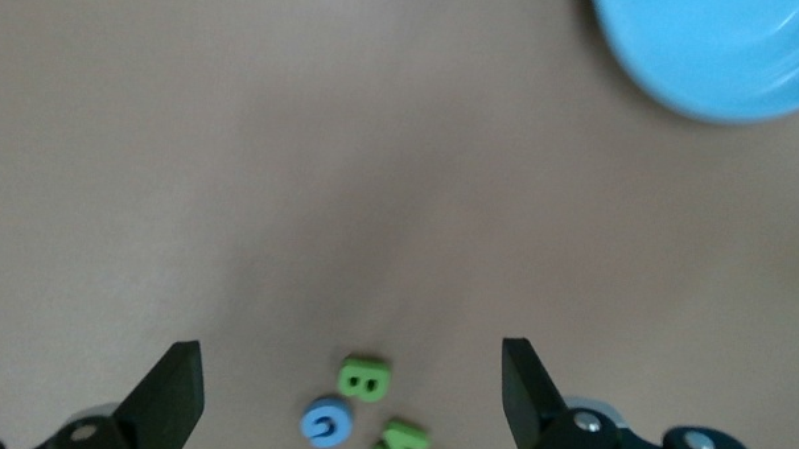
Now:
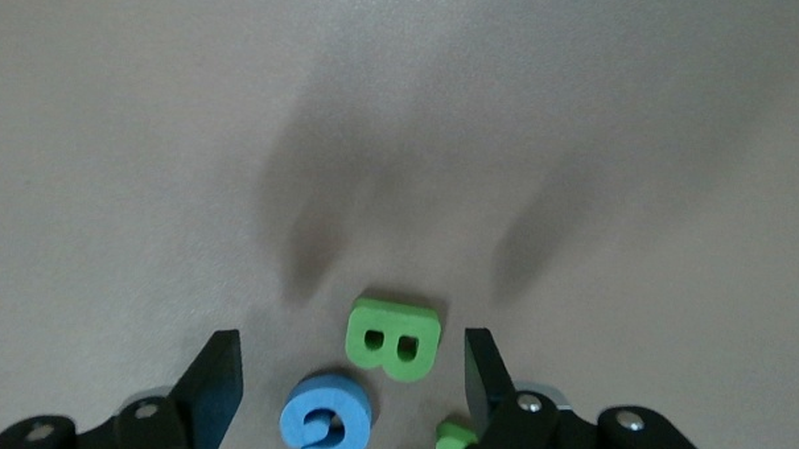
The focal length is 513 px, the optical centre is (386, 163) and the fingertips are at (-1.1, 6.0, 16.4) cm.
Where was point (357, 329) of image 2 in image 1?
[346, 377]
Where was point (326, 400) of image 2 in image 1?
[327, 412]
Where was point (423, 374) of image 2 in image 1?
[378, 398]
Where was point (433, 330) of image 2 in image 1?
[385, 375]
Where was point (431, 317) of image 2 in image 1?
[383, 368]
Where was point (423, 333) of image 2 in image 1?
[379, 377]
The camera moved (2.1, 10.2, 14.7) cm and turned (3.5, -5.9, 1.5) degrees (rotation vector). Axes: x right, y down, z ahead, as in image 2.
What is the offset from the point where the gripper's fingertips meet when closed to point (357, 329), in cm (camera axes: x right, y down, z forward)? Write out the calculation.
Same point in image 1: (346, 377)
Lens distortion: small
Without the rotation = (346, 377) rotated by (-3.5, 5.9, -1.5) degrees = (405, 415)
Shift in y = 415 - 329 = 86 px
Pixels from centre = 415 - 163 = 252 px
Depth = (focal length * move down - pixels from centre * move ahead) / shift = (513 * 10.2 - 252 * 14.7) / 86 = (5232.6 - 3704.4) / 86 = 1528.2 / 86 = 17.8 cm
Right of the camera = (x - centre x) * depth / focal length = (357 - 386) * 17.8 / 513 = -1.0 cm
Down from the camera = (y - centre y) * depth / focal length = (329 - 163) * 17.8 / 513 = 5.8 cm
From the fingertips = (right, down, depth) - fingertips = (-1.0, 5.8, 17.8) - (-1.1, 6.0, 16.4) = (0.1, -0.2, 1.4) cm
Between the fingers? maybe
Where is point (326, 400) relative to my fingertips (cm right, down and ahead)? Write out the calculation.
Same point in image 1: (327, 412)
Lens distortion: small
Without the rotation = (327, 412) rotated by (-3.5, 5.9, -1.5) degrees = (386, 451)
Shift in x = 386 - 326 = 60 px
Pixels from centre = 386 - 386 = 0 px
Depth = (focal length * move right - pixels from centre * move ahead) / shift = (513 * 2.1 - 0 * 14.7) / 60 = (1077.3 - 0) / 60 = 1077.3 / 60 = 18.0 cm
Right of the camera = (x - centre x) * depth / focal length = (326 - 386) * 18.0 / 513 = -2.1 cm
Down from the camera = (y - centre y) * depth / focal length = (400 - 163) * 18.0 / 513 = 8.3 cm
From the fingertips = (right, down, depth) - fingertips = (-2.1, 8.3, 18.0) - (-1.1, 6.0, 16.4) = (-1.0, 2.3, 1.6) cm
Between the fingers? no
